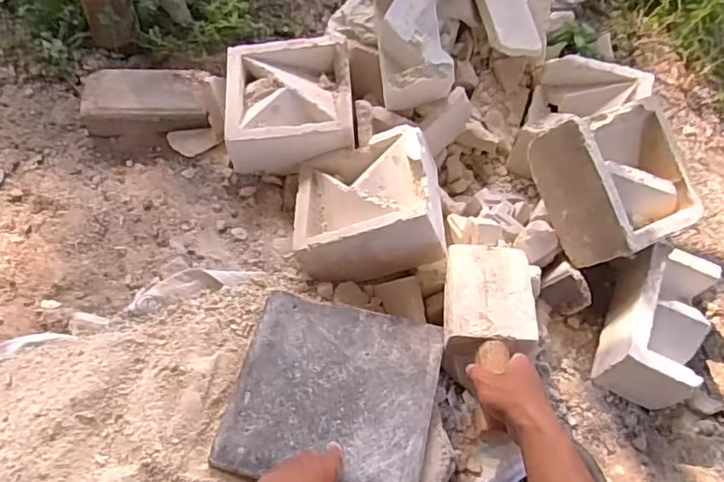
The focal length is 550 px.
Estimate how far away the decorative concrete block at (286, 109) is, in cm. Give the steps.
Opposite edges: (289, 39), (289, 173)
Real size ≈ 22.1 cm
Size in the image = 173 − 39 = 134 px
Depth = focal length × real size / size in the image = 550 × 22.1 / 134 = 90.7 cm
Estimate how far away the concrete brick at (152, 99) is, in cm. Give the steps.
Opposite edges: (79, 106), (205, 97)
Real size ≈ 21.7 cm
Size in the image = √((205 − 79)² + (106 − 97)²) = 126 px
Depth = focal length × real size / size in the image = 550 × 21.7 / 126 = 94.7 cm
